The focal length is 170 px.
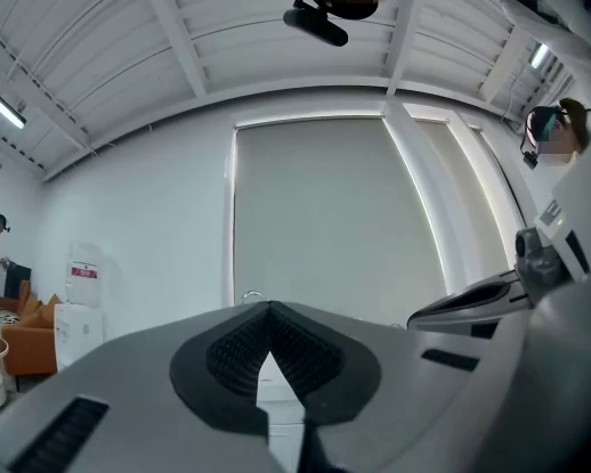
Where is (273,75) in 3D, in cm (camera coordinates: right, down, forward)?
(-15.5, -150.2, 120.9)

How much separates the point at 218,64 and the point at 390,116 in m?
1.72

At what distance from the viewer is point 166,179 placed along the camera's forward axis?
1.09 meters

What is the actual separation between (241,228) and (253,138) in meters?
0.89

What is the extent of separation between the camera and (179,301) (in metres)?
0.85

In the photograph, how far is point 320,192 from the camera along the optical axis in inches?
49.57

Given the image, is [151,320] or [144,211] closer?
[151,320]

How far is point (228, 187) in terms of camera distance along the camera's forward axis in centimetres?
115.1

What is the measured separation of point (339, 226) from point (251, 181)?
2.450 ft

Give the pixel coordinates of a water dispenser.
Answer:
[80, 312]

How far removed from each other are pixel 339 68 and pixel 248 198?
5.055ft

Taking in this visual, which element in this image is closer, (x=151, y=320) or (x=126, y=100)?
(x=151, y=320)

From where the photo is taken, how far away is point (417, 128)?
129.7 centimetres

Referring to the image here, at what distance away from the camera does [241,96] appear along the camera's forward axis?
4.048 ft

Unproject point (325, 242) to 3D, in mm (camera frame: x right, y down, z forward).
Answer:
(202, 39, 1159)

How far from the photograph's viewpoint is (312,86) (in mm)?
1256

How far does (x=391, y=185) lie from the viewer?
1292 mm
